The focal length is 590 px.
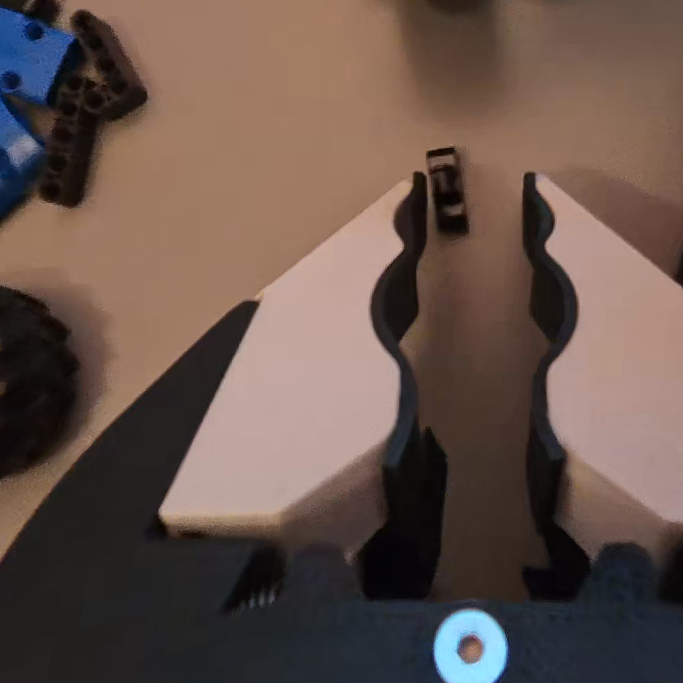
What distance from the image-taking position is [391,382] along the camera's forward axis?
0.082 meters

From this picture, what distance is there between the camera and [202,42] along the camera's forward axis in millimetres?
178

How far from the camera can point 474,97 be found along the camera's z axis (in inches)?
6.08

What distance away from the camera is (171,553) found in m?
0.070

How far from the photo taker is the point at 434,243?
15.9cm

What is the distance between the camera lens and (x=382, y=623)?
2.21 inches

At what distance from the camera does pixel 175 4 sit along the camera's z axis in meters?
0.181

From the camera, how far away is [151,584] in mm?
68

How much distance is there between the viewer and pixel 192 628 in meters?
0.060
